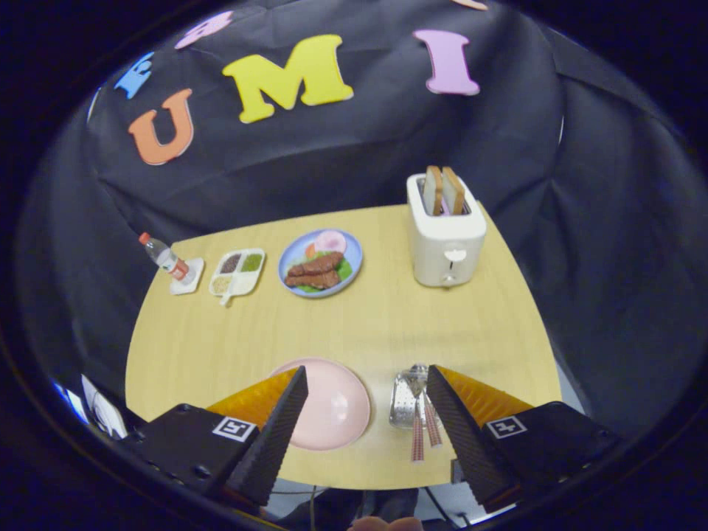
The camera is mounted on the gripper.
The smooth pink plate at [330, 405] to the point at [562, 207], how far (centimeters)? 99.1
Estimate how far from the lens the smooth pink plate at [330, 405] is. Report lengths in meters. 0.331
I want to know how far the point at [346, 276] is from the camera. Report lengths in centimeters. 50.0
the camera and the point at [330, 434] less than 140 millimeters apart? no
